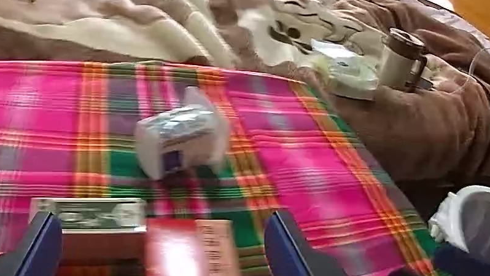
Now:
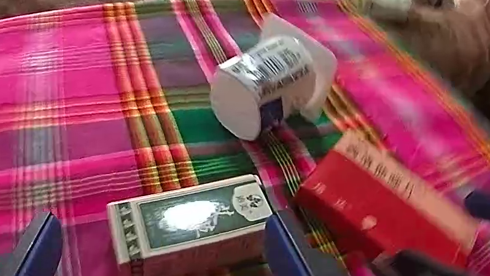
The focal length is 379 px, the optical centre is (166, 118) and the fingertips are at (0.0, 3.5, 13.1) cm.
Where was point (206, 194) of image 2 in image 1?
[98, 203]
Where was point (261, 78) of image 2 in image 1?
[167, 133]
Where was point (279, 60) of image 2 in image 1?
[185, 122]
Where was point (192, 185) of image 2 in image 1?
[93, 197]
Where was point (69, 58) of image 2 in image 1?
[45, 100]
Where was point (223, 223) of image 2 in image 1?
[104, 223]
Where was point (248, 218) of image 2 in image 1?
[121, 223]
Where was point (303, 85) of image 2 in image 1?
[203, 143]
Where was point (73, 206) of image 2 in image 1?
[16, 200]
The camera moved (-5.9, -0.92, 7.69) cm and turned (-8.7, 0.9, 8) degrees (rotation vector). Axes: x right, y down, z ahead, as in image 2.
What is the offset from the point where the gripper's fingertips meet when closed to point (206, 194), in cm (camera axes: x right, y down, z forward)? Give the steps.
Match in image 1: (98, 203)
Lens distortion: small
Corrected for the turn = (98, 203) rotated by (8.7, -0.9, -8) degrees = (102, 153)
Shift in x = 102 − 206 = -104 px
Pixels from centre = 102 − 166 = -64 px
Depth = (focal length × move right − pixels from centre × move ahead) / shift = (379 × (-5.9) − (-64) × 7.69) / (-104) = (-2236.1 − (-492.16)) / (-104) = -1743.94 / (-104) = 16.8 cm
Right of the camera = (x − centre x) × depth / focal length = (206 − 166) × 16.8 / 379 = 1.8 cm
Down from the camera = (y − centre y) × depth / focal length = (194 − 118) × 16.8 / 379 = 3.4 cm
From the fingertips = (right, down, depth) − fingertips = (1.8, 3.4, 16.8) − (0.0, 3.5, 13.1) = (1.8, -0.1, 3.7) cm
Is that point where the fingertips would close? no
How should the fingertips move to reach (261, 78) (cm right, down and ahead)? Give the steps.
Match in image 1: (167, 133)
Lens distortion: small
Corrected for the turn = (167, 133) rotated by (8.7, -0.9, -8) degrees = (159, 76)
Shift in x = 159 − 261 = -102 px
Pixels from centre = 159 − 166 = -7 px
Depth = (focal length × move right − pixels from centre × move ahead) / shift = (379 × (-5.9) − (-7) × 7.69) / (-102) = (-2236.1 − (-53.83)) / (-102) = -2182.27 / (-102) = 21.4 cm
Right of the camera ≈ 5.6 cm
Down from the camera ≈ -2.4 cm
From the fingertips = (right, down, depth) − fingertips = (5.6, -2.4, 21.4) − (0.0, 3.5, 13.1) = (5.6, -5.9, 8.3) cm
Is that point where the fingertips would close? no
